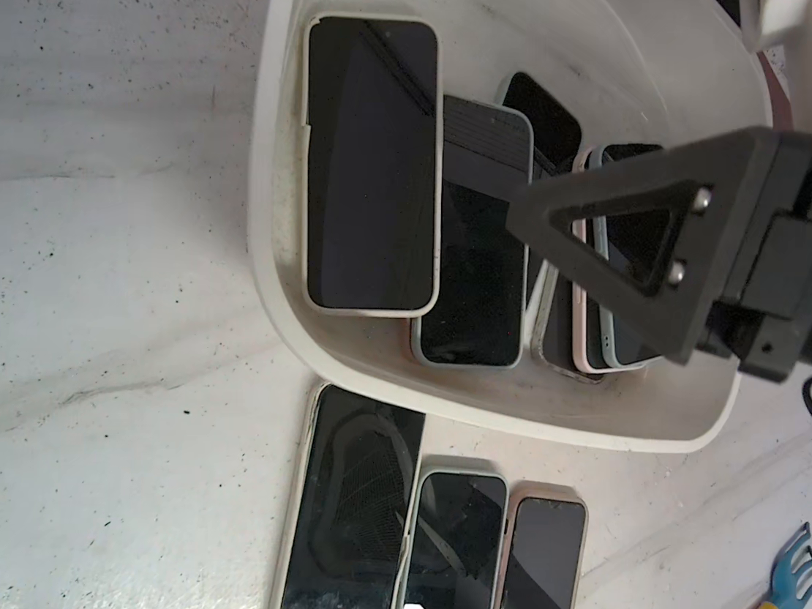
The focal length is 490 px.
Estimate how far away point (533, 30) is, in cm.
34.2
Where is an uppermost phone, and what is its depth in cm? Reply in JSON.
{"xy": [371, 55], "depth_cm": 26.2}
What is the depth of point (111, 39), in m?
0.230
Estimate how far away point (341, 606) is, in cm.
28.8
